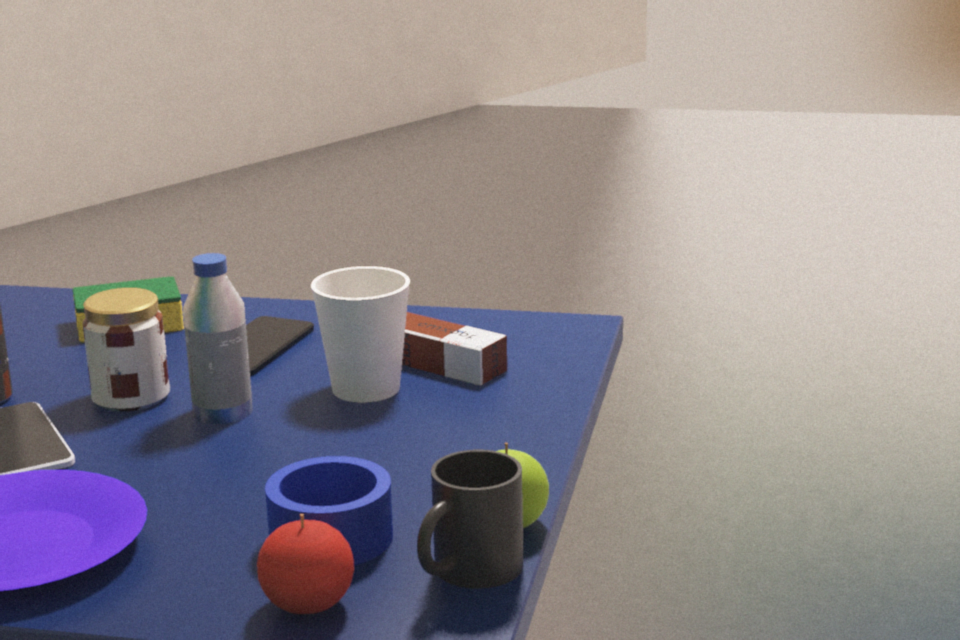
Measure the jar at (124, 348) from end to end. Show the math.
Real span ≈ 11.6 cm
Edge pixels: (119, 288), (131, 410)
Apparent span = √((131 − 119)² + (410 − 288)²) = 123 px
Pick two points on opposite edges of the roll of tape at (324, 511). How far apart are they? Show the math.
Real span ≈ 9.4 cm
Edge pixels: (267, 514), (391, 508)
Apparent span = √((391 − 267)² + (514 − 508)²) = 124 px
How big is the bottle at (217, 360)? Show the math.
Real span ≈ 15.8 cm
Edge pixels: (209, 253), (223, 423)
Apparent span = √((223 − 209)² + (423 − 253)²) = 171 px
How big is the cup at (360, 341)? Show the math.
Real span ≈ 13.3 cm
Edge pixels: (360, 267), (360, 401)
Apparent span = 401 − 267 = 134 px
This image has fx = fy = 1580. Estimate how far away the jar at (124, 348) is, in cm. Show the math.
Depth = focal length × real span / apparent span = 1580 × 11.6 / 123 = 149.0 cm
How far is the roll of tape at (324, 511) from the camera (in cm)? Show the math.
Depth = focal length × real span / apparent span = 1580 × 9.4 / 124 = 119.8 cm
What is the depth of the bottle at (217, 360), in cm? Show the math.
Depth = focal length × real span / apparent span = 1580 × 15.8 / 171 = 146.0 cm
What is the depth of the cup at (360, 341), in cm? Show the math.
Depth = focal length × real span / apparent span = 1580 × 13.3 / 134 = 156.8 cm
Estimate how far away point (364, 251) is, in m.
4.23
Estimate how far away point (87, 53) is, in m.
4.57
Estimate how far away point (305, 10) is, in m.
5.12
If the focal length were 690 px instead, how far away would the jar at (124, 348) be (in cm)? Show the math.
Depth = focal length × real span / apparent span = 690 × 11.6 / 123 = 65.1 cm
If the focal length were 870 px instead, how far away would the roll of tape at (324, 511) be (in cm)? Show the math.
Depth = focal length × real span / apparent span = 870 × 9.4 / 124 = 66.0 cm
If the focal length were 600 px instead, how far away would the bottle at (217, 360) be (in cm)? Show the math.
Depth = focal length × real span / apparent span = 600 × 15.8 / 171 = 55.4 cm
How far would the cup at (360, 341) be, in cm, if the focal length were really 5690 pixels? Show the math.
Depth = focal length × real span / apparent span = 5690 × 13.3 / 134 = 564.8 cm
